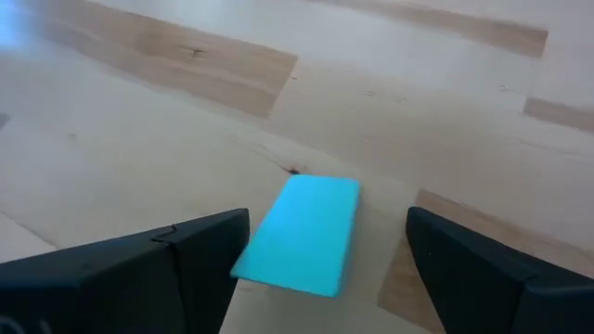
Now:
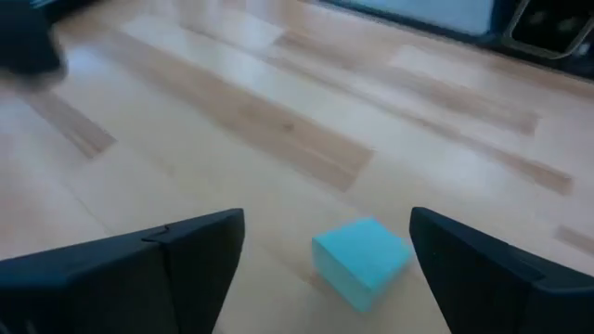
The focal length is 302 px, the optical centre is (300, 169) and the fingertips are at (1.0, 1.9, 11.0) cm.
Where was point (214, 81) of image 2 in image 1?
[103, 11]
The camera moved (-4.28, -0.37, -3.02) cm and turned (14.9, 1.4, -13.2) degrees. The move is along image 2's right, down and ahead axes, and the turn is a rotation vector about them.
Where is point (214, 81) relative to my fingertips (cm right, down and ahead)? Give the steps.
Match in image 1: (103, 11)
Lens distortion: small
Corrected for the turn = (103, 11) rotated by (-14.9, -1.4, 13.2) degrees = (144, 63)
Parallax in x = 144 − 214 = -70 px
Pixels from centre = 144 − 300 = -156 px
Depth = (focal length × move right − pixels from centre × move ahead) ÷ parallax = (302 × (-4.28) − (-156) × (-3.02)) ÷ (-70) = (-1292.56 − 471.12) ÷ (-70) = -1763.68 ÷ (-70) = 25.2 cm
Right of the camera = (x − centre x) × depth ÷ focal length = (214 − 300) × 25.2 ÷ 302 = -7.2 cm
Down from the camera = (y − centre y) × depth ÷ focal length = (81 − 169) × 25.2 ÷ 302 = -7.3 cm
From the fingertips = (right, down, depth) − fingertips = (-7.2, -7.3, 25.2) − (1.0, 1.9, 11.0) = (-8.2, -9.2, 14.2) cm
Between the fingers? no
